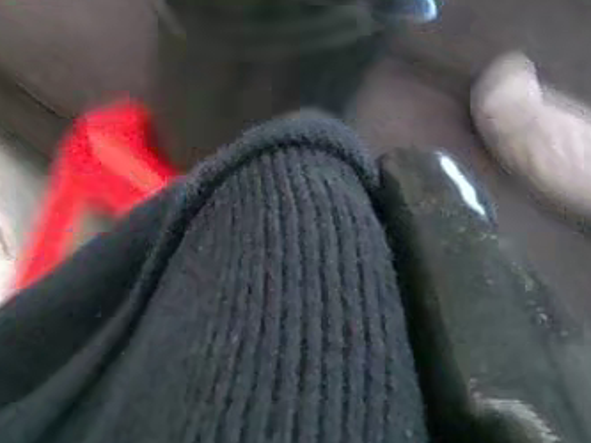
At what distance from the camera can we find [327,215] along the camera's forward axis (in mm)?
70

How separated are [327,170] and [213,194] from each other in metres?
0.013

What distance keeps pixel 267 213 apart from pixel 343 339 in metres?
0.016

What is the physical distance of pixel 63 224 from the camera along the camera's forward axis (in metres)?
0.880

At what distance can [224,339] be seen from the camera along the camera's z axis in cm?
6.3

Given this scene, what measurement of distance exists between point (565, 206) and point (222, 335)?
1075 mm

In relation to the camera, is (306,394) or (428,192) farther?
(428,192)

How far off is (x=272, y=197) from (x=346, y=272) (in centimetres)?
1.2

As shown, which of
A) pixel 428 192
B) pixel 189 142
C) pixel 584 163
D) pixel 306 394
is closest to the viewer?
pixel 306 394

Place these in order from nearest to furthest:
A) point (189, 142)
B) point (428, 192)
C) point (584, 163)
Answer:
point (428, 192)
point (189, 142)
point (584, 163)

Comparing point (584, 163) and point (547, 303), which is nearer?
point (547, 303)

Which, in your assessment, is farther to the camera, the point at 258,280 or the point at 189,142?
the point at 189,142

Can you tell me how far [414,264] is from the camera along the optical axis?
7.2 cm

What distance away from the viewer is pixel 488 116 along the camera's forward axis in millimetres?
1119

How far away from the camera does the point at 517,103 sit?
3.613ft

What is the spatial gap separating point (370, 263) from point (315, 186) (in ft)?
0.035

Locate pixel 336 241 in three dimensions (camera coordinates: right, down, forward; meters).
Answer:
(0.004, 0.002, 0.068)

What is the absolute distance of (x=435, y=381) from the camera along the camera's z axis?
6.3 cm

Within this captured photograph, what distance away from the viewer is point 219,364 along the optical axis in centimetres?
6.1

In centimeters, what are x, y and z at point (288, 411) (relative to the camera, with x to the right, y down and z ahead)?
(-0.1, 1.5, 5.8)

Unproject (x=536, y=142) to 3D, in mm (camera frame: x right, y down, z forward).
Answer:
(345, -114, 1061)

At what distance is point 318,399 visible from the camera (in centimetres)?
5.8

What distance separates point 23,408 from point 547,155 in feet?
3.463
